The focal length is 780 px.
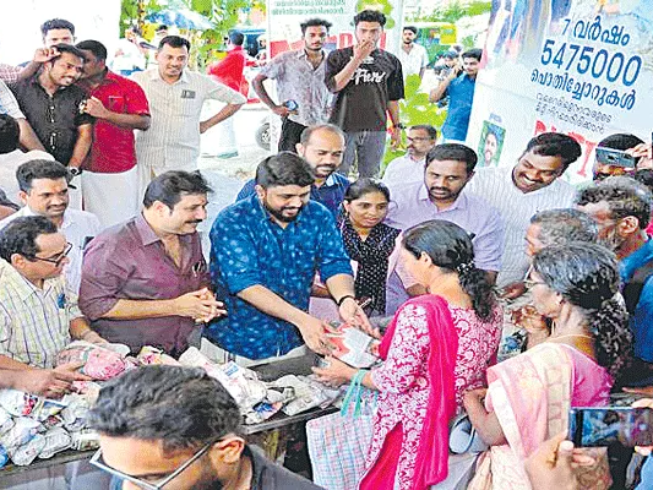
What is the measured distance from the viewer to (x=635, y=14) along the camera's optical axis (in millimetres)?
4269

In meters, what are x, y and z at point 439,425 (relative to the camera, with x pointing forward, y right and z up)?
(2.50, 0.36, -0.58)

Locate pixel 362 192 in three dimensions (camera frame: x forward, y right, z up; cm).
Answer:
(354, 16, 23)

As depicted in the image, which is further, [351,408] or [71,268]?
[71,268]

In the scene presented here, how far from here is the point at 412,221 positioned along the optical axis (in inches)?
146

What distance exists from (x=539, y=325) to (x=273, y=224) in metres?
1.08

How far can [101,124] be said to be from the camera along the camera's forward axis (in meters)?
5.08

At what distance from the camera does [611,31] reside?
14.6 feet

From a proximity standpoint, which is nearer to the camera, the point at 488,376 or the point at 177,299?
the point at 488,376

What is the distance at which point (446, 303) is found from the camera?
2.44 metres

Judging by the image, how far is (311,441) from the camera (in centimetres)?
272

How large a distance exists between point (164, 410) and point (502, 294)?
2.51 metres

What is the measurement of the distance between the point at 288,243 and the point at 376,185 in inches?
26.0

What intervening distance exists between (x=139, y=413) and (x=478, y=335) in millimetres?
1264

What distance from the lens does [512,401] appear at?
212cm

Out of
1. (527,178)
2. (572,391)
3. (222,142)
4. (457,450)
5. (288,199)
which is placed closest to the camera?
(572,391)

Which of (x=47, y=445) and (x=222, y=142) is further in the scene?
(x=222, y=142)

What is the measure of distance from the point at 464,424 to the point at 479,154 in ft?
12.2

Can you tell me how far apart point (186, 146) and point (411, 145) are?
160cm

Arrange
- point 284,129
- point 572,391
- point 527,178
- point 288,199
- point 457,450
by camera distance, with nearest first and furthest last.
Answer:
point 572,391
point 457,450
point 288,199
point 527,178
point 284,129

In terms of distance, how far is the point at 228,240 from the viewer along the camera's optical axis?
3.01m

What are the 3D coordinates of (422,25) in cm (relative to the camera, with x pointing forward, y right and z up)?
(1058, 129, 297)

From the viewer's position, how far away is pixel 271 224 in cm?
308
